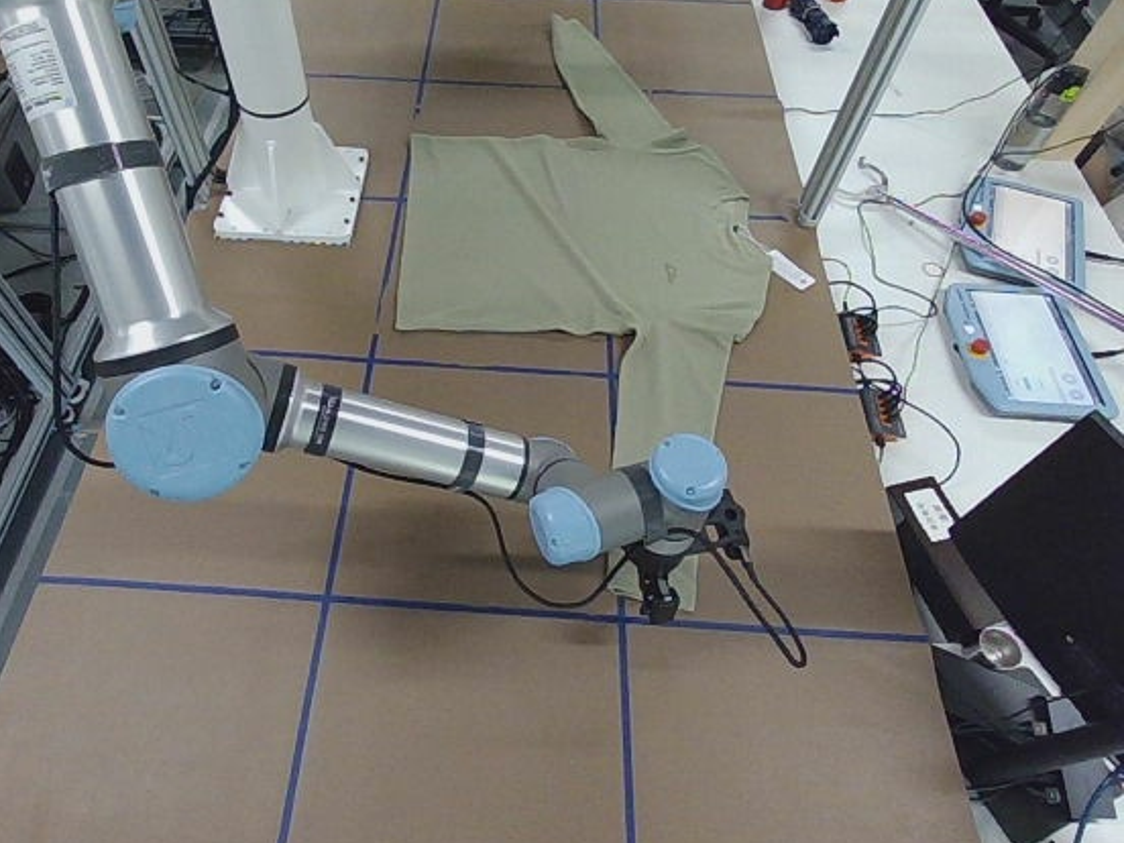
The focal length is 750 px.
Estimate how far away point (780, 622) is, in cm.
100.7
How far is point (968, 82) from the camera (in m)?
1.891
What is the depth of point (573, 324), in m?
1.295
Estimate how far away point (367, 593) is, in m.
1.028
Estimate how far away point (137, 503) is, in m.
1.102
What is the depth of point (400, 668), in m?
0.967
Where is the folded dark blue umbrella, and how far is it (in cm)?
(803, 5), 204.0 cm
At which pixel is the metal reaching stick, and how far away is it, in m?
(913, 216), 1.605 m
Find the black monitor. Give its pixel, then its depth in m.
(1029, 579), 0.903 m
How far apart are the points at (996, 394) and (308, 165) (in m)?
1.280
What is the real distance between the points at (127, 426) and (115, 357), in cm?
5.5
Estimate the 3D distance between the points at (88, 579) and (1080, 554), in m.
1.216
